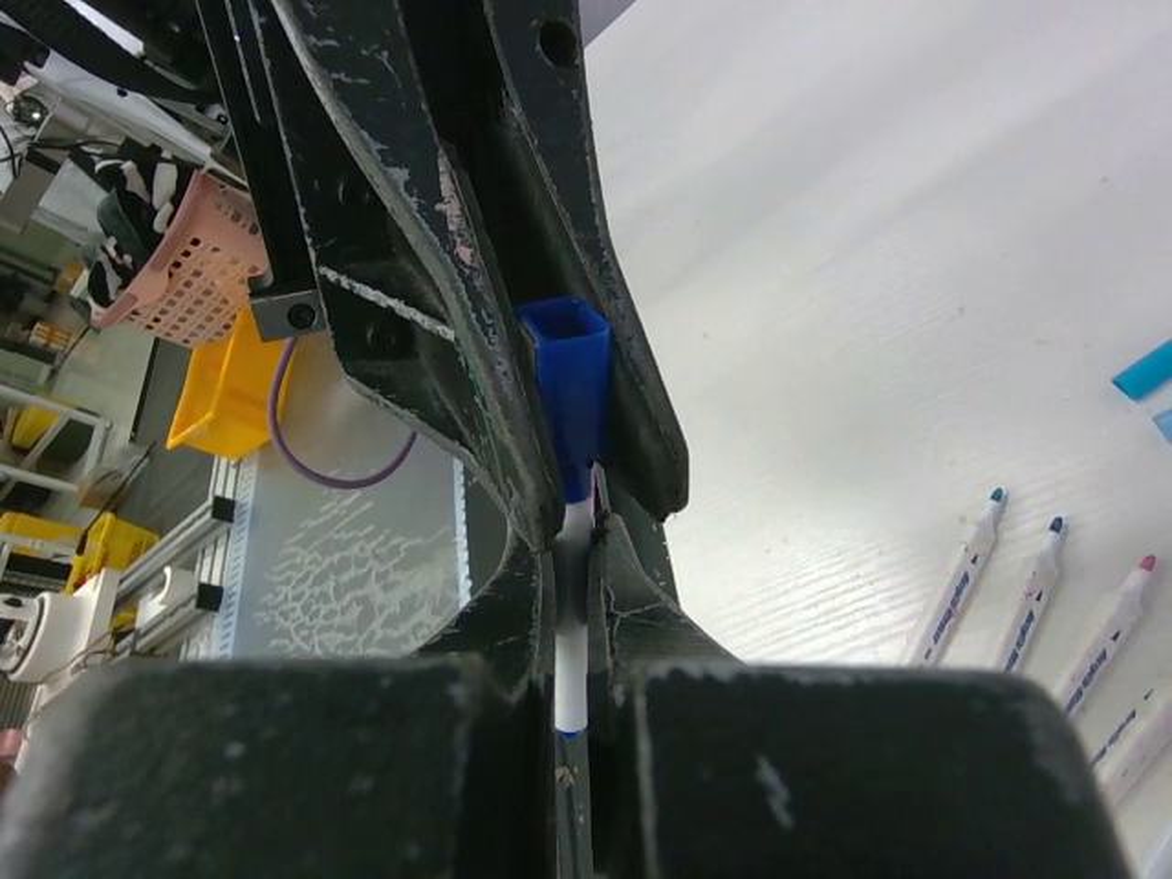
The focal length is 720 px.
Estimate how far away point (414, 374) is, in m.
0.147
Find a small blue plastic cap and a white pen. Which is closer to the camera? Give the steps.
Small blue plastic cap: at (568, 330), depth ≈ 11.1 cm
White pen: at (934, 630), depth ≈ 30.0 cm
Compare the depths: 11.1 < 30.0
Closer: small blue plastic cap
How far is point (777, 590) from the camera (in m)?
0.361
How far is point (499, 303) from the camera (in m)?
0.106
